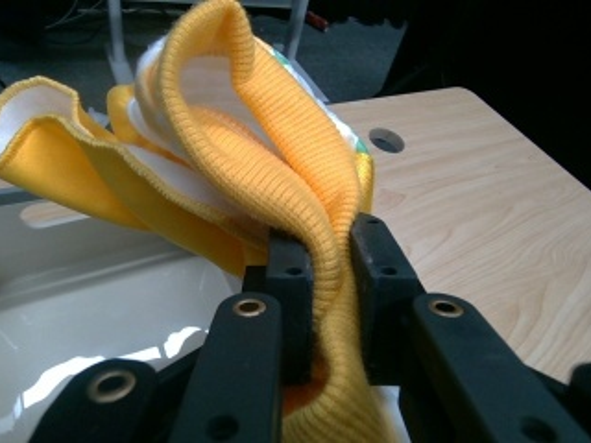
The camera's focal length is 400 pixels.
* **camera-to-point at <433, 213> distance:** 0.455 metres
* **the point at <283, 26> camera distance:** 2.083 metres
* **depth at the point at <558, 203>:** 0.529 metres
